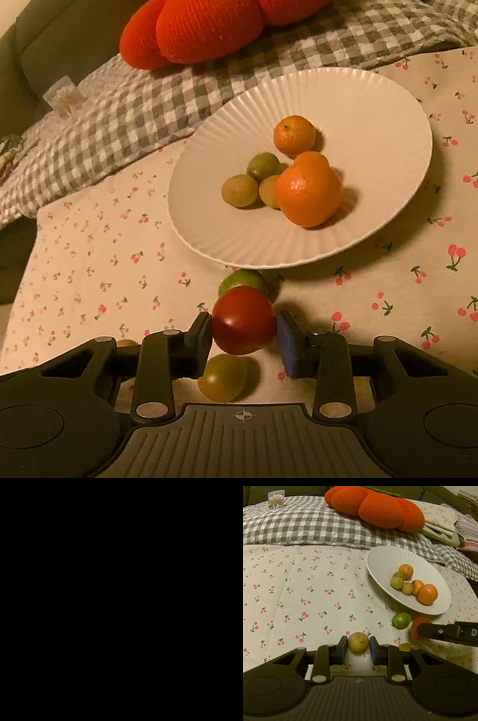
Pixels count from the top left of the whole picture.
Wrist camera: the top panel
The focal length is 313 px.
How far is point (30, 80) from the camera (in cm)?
79.3
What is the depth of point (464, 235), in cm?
16.3
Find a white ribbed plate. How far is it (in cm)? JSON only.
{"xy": [378, 105], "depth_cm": 21.7}
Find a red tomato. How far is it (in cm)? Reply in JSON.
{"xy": [243, 320], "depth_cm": 13.3}
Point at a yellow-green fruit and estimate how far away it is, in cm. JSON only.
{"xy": [224, 377], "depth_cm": 16.9}
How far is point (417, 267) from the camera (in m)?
0.169
